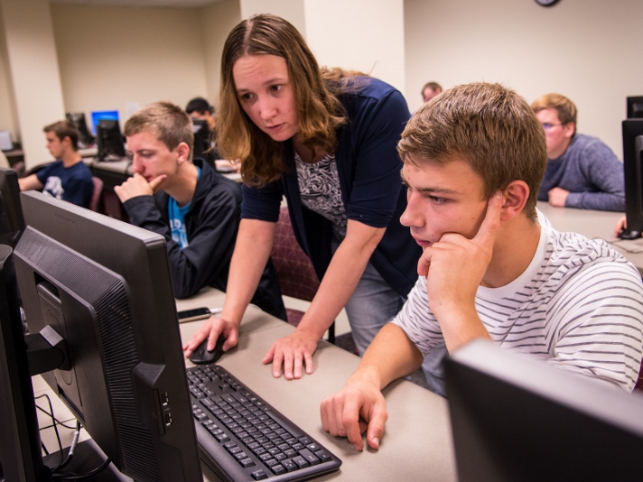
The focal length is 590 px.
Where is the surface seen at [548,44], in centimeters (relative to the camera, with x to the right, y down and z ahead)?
(196, -170, 508)

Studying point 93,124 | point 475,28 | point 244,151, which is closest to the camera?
point 244,151

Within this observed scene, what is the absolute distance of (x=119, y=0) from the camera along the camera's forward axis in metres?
8.06

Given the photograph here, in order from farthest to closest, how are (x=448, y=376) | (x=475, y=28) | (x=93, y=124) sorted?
(x=93, y=124)
(x=475, y=28)
(x=448, y=376)

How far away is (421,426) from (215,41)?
348 inches

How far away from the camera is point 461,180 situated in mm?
944

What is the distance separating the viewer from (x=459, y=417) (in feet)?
1.16

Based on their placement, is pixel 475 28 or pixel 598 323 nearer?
pixel 598 323

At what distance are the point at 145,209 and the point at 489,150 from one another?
1.20m

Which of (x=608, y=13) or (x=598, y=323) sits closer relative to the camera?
(x=598, y=323)

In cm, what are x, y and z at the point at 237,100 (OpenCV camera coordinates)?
(-20, -34, 145)

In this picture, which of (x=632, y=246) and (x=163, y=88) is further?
(x=163, y=88)

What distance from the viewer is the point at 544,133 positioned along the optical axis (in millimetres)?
1030

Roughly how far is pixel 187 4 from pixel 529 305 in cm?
876

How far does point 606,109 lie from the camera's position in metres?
4.73

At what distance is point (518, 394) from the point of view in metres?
0.30

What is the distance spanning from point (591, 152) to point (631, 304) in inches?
85.9

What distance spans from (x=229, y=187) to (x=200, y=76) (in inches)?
315

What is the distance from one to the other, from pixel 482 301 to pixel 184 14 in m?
9.01

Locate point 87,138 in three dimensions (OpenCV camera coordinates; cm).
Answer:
(-291, -127, 734)

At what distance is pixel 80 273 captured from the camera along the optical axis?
2.36 feet

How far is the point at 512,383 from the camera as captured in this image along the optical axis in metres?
0.30

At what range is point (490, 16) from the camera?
18.2ft
